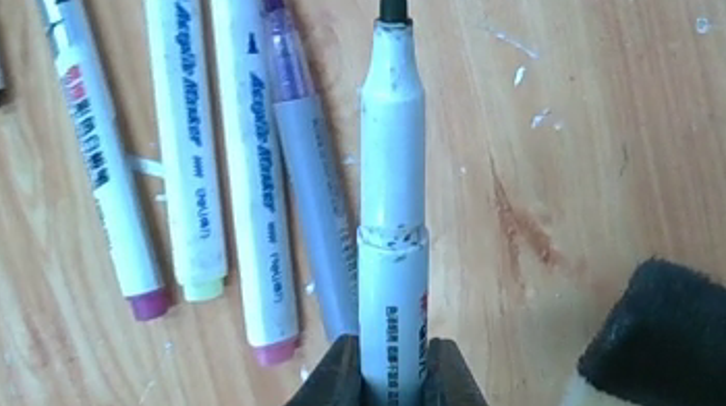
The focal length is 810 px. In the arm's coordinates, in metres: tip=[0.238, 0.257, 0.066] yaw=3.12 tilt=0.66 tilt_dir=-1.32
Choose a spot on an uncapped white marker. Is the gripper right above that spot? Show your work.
Uncapped white marker: pixel (393, 156)
Where the gripper would land: (449, 285)
Offset right in the picture ≈ 0.009 m, after correcting for the viewing angle (in raw pixels, the point is left of the landing spot)
Offset up in the picture ≈ 0.042 m
Picture right, in the arm's axes = (cos(yaw), sin(yaw)) = (cos(3.12), sin(3.12)) = (-1.000, 0.022)
Picture up, in the arm's axes = (-sin(yaw), cos(yaw)) = (-0.022, -1.000)
Move = offset right × picture right + offset up × picture up = 0.009 × (-1.000, 0.022) + 0.042 × (-0.022, -1.000) = (-0.010, -0.042) m
Target = tip + move = (0.238, 0.257) + (-0.010, -0.042) = (0.228, 0.215) m
Distance to move = √((-0.010)² + (-0.042)²) = 0.043 m
Lined up (within 0.02 m)? 0.043 ≥ 0.02, so no
